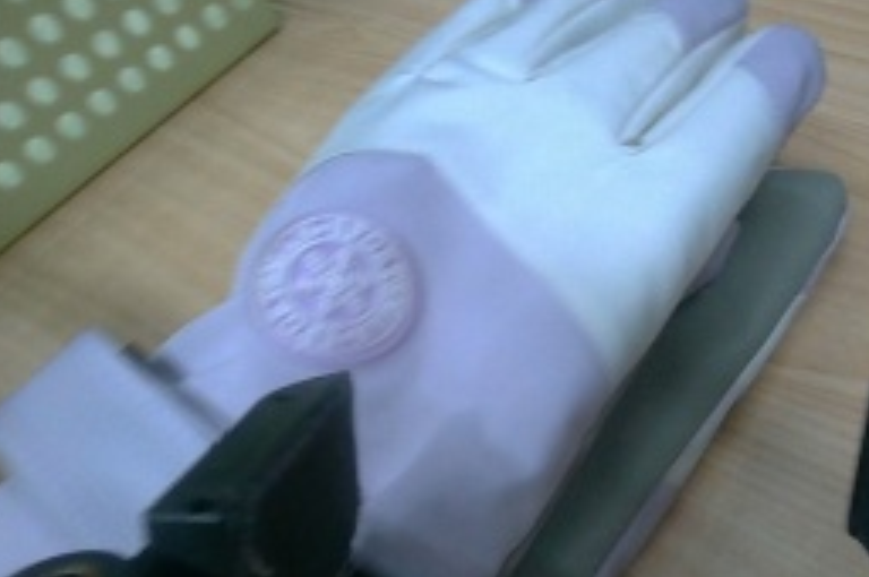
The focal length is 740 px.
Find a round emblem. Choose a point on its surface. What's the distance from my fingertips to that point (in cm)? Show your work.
Where the fingertips would meet: at (590, 432), depth ≈ 11.2 cm
Round emblem: at (330, 273), depth ≈ 13.2 cm
Ahead = object depth - fingertip depth = 13.2 - 11.2 = 2.0 cm
Right of the fingertips ≈ -4.5 cm
Down from the fingertips ≈ -2.7 cm
Straight-line distance = √(ahead² + right² + down²) = √(2.0² + (-4.5)² + (-2.7)²) = 5.6 cm
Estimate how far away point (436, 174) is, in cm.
14.4
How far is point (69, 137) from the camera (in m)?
0.281
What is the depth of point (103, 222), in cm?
28.0
